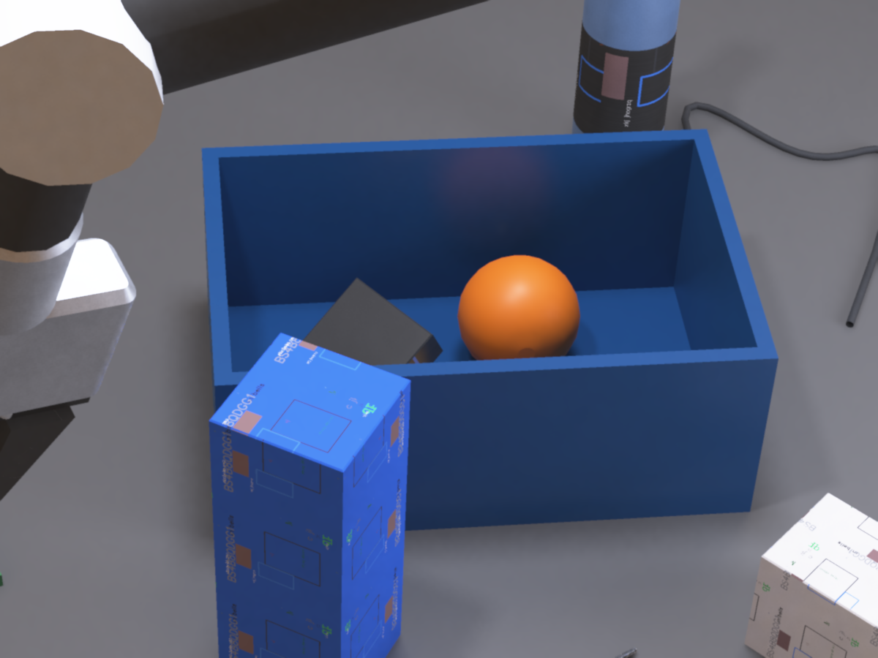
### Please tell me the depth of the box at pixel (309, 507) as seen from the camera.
approx. 1103 mm

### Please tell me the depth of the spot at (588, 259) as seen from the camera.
approx. 1440 mm

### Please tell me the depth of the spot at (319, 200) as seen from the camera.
approx. 1385 mm

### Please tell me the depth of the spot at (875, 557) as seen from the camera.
approx. 1209 mm

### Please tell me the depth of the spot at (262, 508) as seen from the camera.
approx. 1121 mm

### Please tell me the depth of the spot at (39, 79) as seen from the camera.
approx. 676 mm

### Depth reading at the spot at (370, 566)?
approx. 1162 mm

